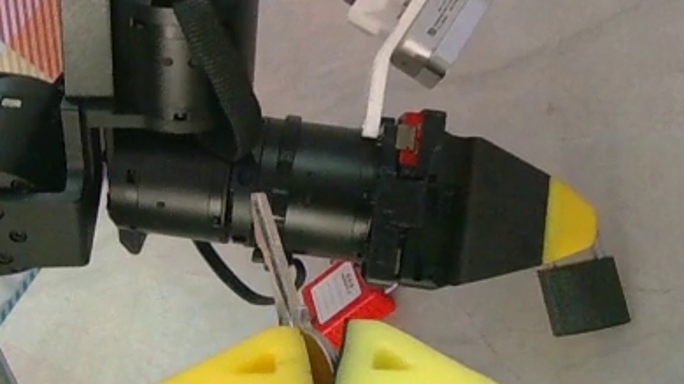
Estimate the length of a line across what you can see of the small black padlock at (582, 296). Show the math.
Physical size ≈ 3.3 cm
Edges: (547, 305), (622, 288)
Size in pixels = sqrt((622 - 547)^2 + (305 - 288)^2) = 77 px
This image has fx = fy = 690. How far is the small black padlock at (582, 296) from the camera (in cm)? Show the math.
Depth = focal length * physical size / size in pixels = 690 * 3.3 / 77 = 29.6 cm
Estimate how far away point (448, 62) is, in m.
0.28
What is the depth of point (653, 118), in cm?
34.4
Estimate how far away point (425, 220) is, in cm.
27.2
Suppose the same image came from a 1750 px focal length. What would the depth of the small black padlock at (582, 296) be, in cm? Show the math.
Depth = focal length * physical size / size in pixels = 1750 * 3.3 / 77 = 75.0 cm
